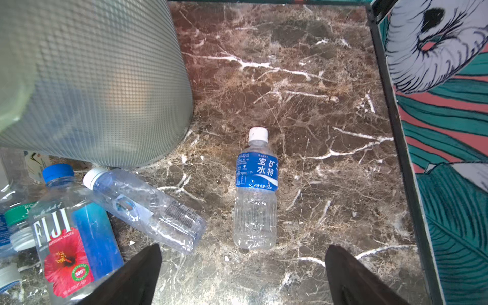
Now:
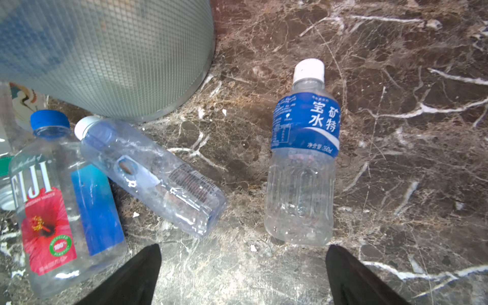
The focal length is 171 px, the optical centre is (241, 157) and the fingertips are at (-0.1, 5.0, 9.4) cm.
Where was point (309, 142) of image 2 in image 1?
[257, 183]
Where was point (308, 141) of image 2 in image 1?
[257, 183]
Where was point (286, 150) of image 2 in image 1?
[244, 189]
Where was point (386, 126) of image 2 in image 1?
[310, 164]
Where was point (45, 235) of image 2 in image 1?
[68, 266]
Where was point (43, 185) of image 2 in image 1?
[64, 227]
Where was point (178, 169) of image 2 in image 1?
[170, 205]
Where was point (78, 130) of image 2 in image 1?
[86, 179]
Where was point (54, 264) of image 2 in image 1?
[76, 287]
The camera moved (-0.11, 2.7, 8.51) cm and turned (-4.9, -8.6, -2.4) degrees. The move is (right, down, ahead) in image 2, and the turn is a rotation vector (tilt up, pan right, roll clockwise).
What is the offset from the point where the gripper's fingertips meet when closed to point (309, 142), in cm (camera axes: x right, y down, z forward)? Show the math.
In image 1: (257, 183)
Lens distortion: small, but non-square pixels can throw off triangulation
Depth by eye ≈ 14.3 cm
Right of the camera = (x − centre x) × depth / focal length = (309 − 241) × 14.3 / 171 = 5.7 cm
Down from the camera = (y − centre y) × depth / focal length = (142 − 157) × 14.3 / 171 = -1.3 cm
From the fingertips = (right, down, depth) − fingertips = (5.7, -1.3, 14.3) − (-0.1, 5.0, 9.4) = (5.8, -6.3, 4.9) cm
Between the fingers? no
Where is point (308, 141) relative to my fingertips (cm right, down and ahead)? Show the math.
In image 1: (257, 183)
Lens distortion: small, but non-square pixels can throw off triangulation
Depth by eye ≈ 14.3 cm
Right of the camera = (x − centre x) × depth / focal length = (308 − 241) × 14.3 / 171 = 5.6 cm
Down from the camera = (y − centre y) × depth / focal length = (141 − 157) × 14.3 / 171 = -1.3 cm
From the fingertips = (right, down, depth) − fingertips = (5.6, -1.3, 14.3) − (-0.1, 5.0, 9.4) = (5.7, -6.3, 4.9) cm
Between the fingers? no
